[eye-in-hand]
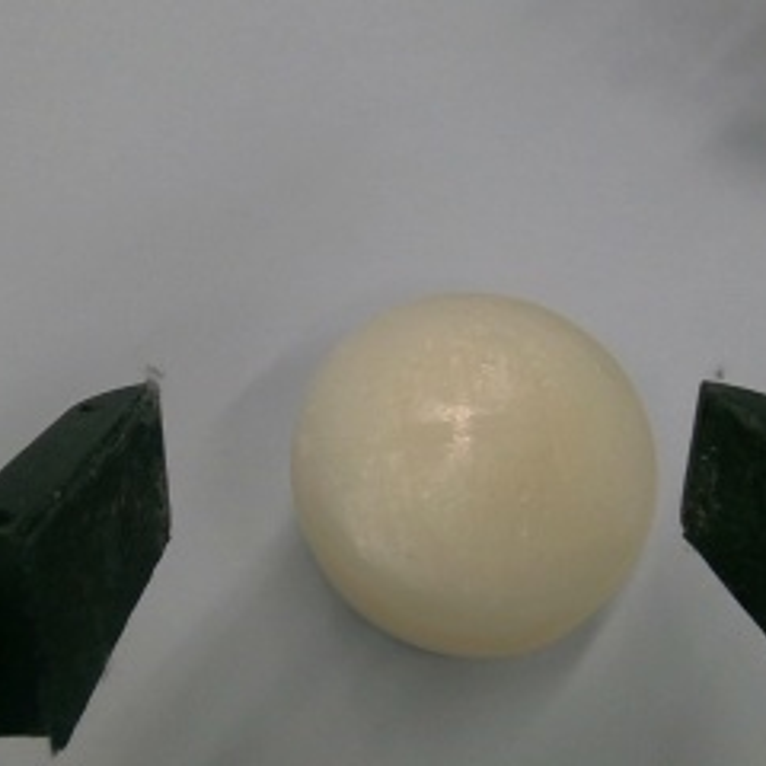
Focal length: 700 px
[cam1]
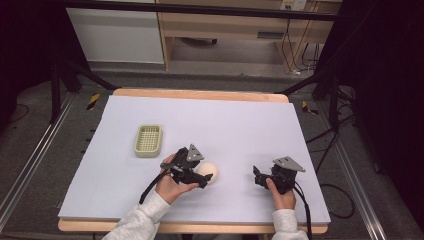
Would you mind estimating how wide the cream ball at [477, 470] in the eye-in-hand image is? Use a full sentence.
The cream ball at [477, 470] in the eye-in-hand image measures 0.064 meters across.
